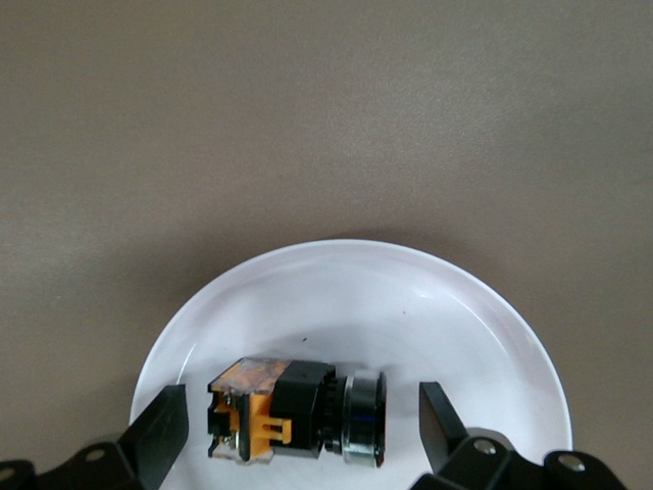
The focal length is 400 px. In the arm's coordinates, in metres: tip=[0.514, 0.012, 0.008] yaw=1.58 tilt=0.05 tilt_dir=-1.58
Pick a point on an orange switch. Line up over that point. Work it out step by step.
Orange switch: at (297, 412)
Going straight down, the gripper lands at: (302, 390)
Gap right in the image ~ 0.000 m
Gap up in the image ~ 0.000 m
Image right, in the arm's axes = (cos(yaw), sin(yaw)) = (cos(1.58), sin(1.58)) = (-0.009, 1.000)
Image up, in the arm's axes = (-sin(yaw), cos(yaw)) = (-1.000, -0.009)
Move = gap right * image right + gap up * image up = 0.000 * (-0.009, 1.000) + 0.000 * (-1.000, -0.009) = (0.000, 0.000) m
New position = tip + move = (0.514, 0.012) + (0.000, 0.000) = (0.514, 0.012) m
Length of the move = sqrt(0.000**2 + 0.000**2) = 0.000 m
Already lined up (within 0.02 m)? 0.000 < 0.02, so yes
